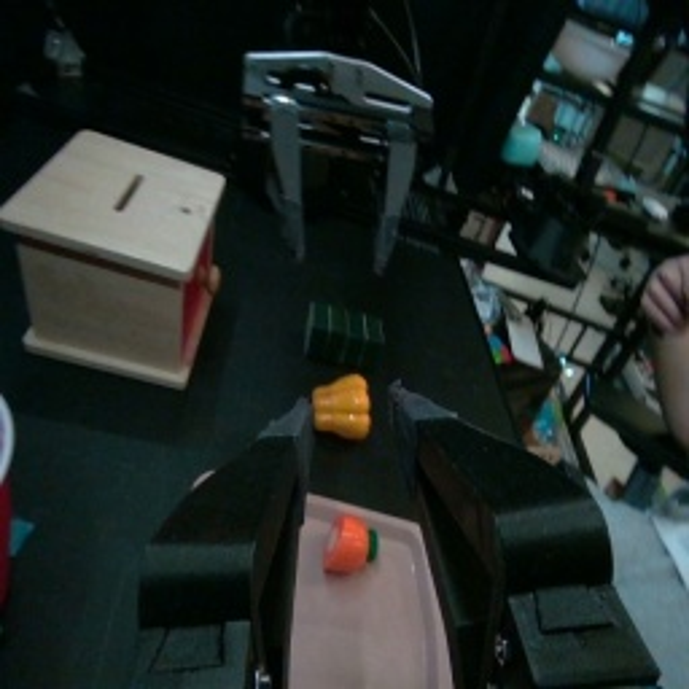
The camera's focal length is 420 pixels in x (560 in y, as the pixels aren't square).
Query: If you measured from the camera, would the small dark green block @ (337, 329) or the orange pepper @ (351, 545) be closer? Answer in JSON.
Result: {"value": "orange pepper"}
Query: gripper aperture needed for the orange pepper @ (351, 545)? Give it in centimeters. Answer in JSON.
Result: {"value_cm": 4.0}
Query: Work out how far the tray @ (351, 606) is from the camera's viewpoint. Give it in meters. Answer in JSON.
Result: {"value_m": 0.331}
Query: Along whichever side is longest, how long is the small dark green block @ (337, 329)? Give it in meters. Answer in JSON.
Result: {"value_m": 0.089}
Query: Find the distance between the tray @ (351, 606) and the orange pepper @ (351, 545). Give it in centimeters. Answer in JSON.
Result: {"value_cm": 3.9}
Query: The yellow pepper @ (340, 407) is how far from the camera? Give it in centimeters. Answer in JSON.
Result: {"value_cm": 40.9}
